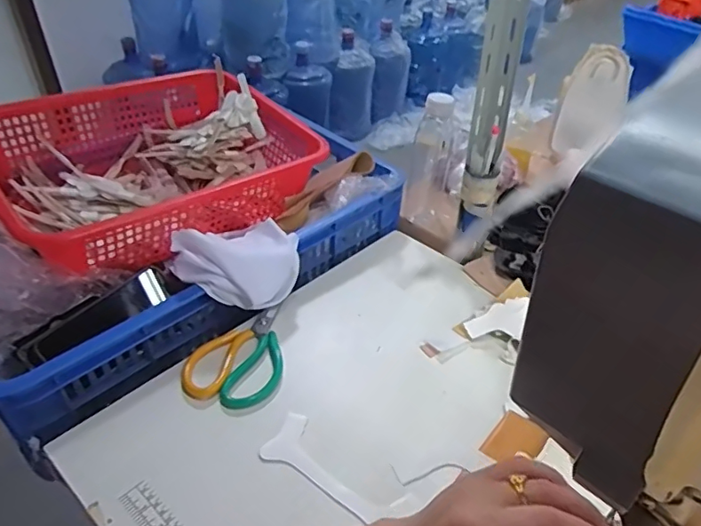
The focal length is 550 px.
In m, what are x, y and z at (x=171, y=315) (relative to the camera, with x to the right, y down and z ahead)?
(-0.199, 0.059, 0.617)

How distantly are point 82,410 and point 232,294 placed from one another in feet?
0.646

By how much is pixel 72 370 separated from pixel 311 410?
0.243 meters

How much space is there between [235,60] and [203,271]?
5.386ft

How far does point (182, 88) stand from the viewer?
2.978 feet

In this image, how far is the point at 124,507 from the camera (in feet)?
1.620

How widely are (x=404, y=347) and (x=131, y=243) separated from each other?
350 mm

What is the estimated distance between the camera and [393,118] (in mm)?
2606

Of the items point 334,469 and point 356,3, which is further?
point 356,3

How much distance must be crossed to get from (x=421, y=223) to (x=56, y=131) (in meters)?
0.559

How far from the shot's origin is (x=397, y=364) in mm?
634

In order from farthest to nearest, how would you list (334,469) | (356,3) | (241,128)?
1. (356,3)
2. (241,128)
3. (334,469)

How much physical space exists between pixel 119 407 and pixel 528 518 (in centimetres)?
44.9

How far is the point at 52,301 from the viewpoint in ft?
2.050

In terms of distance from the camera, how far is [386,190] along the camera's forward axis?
786 mm

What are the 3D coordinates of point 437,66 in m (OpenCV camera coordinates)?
(0.432, -0.974, 2.686)

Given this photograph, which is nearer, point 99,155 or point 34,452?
point 34,452

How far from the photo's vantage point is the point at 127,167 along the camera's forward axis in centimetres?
85.2

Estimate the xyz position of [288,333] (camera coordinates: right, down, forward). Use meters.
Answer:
(-0.074, 0.085, 0.661)

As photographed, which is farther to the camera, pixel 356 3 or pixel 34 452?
pixel 356 3

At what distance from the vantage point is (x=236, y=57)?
2.044 meters

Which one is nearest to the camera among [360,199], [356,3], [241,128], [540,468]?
[540,468]

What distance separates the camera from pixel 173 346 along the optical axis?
65.7cm
